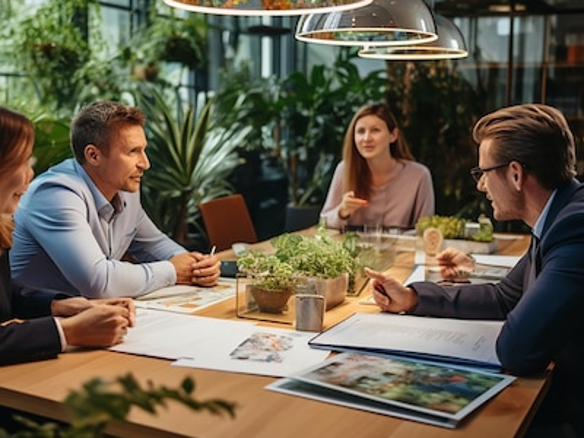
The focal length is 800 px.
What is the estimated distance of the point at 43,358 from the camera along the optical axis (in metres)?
1.76

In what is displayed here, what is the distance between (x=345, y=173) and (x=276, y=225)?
10.3 ft

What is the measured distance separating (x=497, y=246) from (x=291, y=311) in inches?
68.3

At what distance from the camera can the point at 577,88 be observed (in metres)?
8.66

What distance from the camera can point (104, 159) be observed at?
268 centimetres

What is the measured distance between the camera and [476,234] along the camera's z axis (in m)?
3.57

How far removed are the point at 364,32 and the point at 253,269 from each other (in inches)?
44.8

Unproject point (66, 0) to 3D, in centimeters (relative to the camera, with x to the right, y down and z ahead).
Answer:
(-182, -176, 633)

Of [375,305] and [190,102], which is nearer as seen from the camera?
[375,305]

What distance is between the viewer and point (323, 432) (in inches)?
54.8

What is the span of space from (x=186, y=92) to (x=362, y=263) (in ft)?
22.2

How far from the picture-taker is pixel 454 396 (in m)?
1.58

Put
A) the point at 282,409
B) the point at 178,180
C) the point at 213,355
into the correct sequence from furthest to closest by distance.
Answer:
the point at 178,180 > the point at 213,355 > the point at 282,409

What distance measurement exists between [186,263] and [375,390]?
123 centimetres

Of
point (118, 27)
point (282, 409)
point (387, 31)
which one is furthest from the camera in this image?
point (118, 27)

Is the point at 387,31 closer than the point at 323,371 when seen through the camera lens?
No

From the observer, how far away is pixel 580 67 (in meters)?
8.60

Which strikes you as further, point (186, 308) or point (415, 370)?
point (186, 308)

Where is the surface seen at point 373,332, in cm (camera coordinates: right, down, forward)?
(20, 28, 204)

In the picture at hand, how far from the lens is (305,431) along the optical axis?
4.58 feet

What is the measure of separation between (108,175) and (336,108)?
529 cm

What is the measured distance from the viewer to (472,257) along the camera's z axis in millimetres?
3158

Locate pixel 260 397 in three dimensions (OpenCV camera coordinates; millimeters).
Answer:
(-61, 346, 1557)
